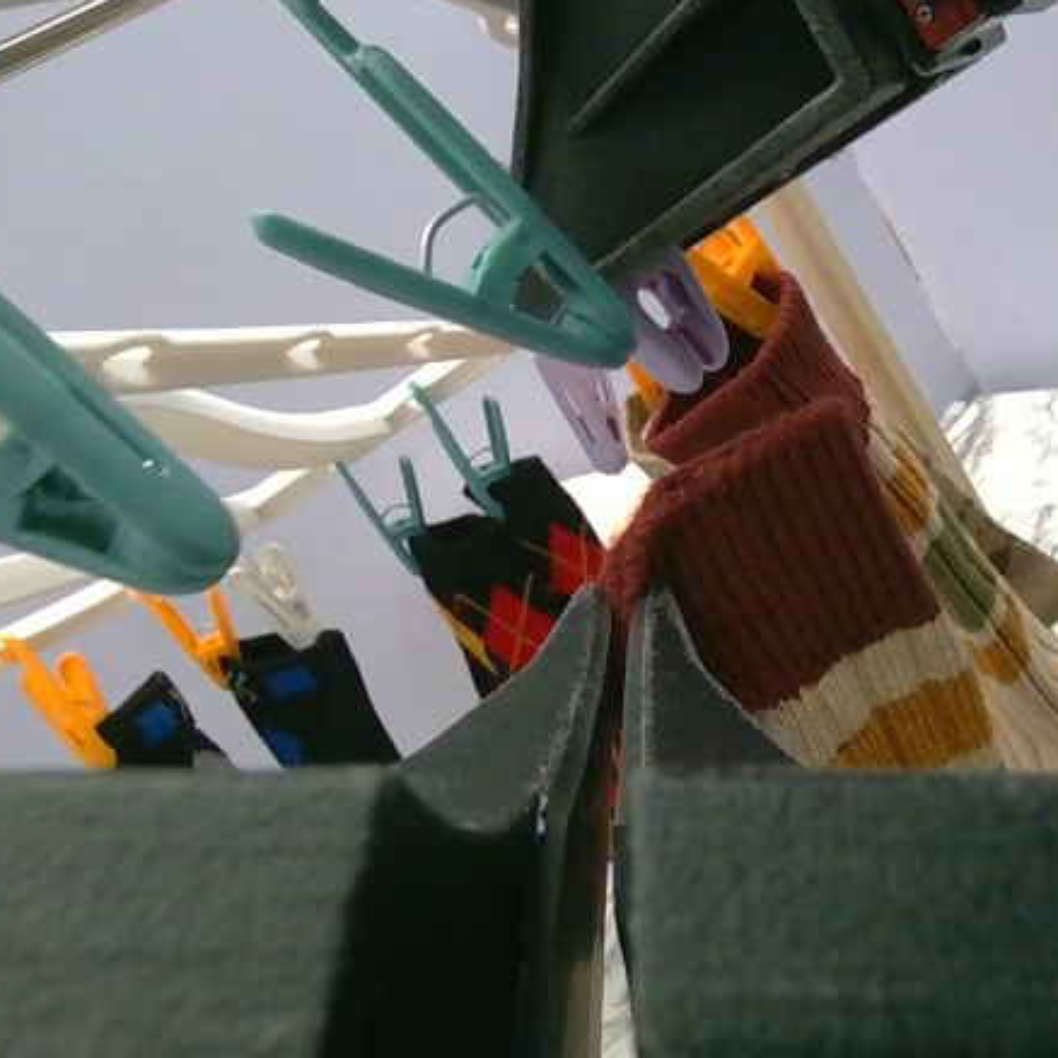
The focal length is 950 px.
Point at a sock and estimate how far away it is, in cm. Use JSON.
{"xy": [303, 696], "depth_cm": 45.8}
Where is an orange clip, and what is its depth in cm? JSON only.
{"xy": [71, 701], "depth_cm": 43.7}
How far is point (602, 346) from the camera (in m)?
0.150
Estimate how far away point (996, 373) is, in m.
1.004
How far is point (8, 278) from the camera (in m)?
0.569
